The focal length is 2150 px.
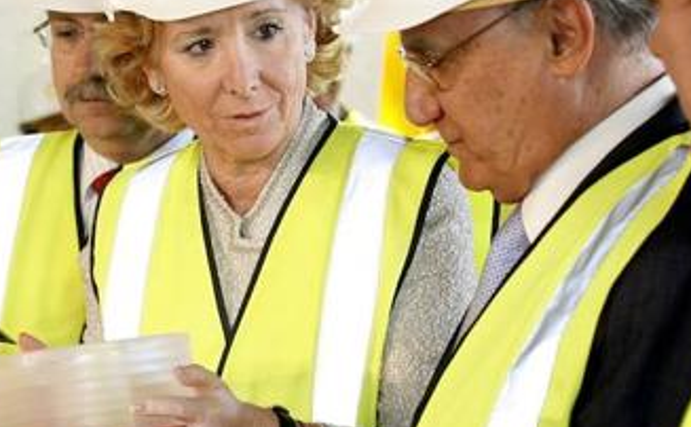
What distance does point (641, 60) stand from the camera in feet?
8.99

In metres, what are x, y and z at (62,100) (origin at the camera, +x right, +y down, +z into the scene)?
(-0.58, -0.23, 4.38)

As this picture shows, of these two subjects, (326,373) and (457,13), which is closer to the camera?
(457,13)

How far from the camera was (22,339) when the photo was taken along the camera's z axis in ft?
11.1

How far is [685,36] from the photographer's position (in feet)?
7.05

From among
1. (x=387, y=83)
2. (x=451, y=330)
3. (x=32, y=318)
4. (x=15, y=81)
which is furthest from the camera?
(x=15, y=81)

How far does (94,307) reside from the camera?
12.7 feet

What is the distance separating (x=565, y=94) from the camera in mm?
2741

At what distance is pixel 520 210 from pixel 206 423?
0.58 m

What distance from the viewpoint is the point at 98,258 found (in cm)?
388

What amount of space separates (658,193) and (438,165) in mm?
987

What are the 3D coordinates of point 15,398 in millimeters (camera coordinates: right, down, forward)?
(-456, 256, 2984)

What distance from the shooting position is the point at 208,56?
365 cm

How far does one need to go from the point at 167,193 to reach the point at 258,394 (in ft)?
1.57

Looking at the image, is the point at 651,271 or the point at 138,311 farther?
the point at 138,311

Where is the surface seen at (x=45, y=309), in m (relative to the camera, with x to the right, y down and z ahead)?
(-0.61, 0.20, 4.39)

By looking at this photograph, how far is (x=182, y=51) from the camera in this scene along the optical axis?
367cm

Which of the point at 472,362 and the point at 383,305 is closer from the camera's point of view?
the point at 472,362

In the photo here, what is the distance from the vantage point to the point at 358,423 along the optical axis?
3.48m

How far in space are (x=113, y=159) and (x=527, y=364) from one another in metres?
1.96

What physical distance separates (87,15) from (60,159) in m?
0.33

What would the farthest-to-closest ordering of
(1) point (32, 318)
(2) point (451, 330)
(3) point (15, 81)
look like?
(3) point (15, 81), (1) point (32, 318), (2) point (451, 330)

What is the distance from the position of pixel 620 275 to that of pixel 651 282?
0.07m
